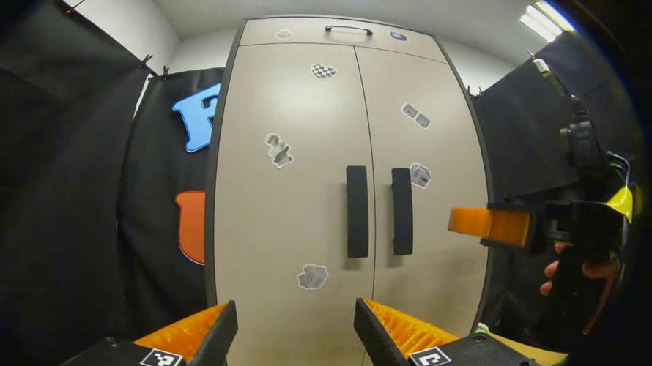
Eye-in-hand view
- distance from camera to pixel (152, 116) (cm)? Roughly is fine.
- I'd estimate 72 cm.
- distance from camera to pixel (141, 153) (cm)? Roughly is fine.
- I'd estimate 67 cm.
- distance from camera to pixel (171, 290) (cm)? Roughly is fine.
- I'd estimate 59 cm.
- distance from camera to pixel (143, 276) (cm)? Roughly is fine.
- I'd estimate 56 cm.
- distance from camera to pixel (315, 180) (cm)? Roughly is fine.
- I'd estimate 34 cm.
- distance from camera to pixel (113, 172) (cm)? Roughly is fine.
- I'd estimate 55 cm.
